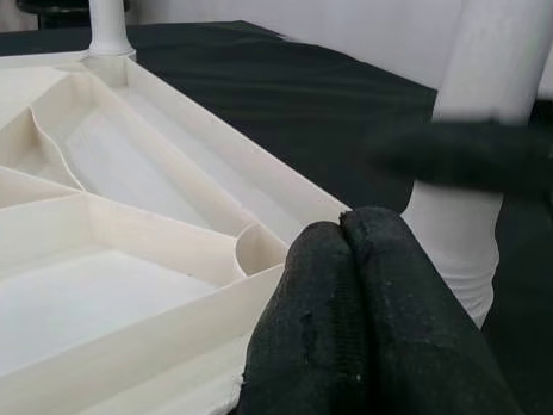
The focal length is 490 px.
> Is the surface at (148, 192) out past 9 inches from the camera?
Yes.
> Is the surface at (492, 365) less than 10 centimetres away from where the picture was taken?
Yes.
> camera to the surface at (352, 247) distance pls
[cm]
~8.5 centimetres.
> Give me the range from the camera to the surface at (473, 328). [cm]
~6.6 centimetres.
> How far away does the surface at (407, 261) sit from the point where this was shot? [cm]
~7.5 centimetres.
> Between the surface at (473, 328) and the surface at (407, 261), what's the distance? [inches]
~0.6 inches.
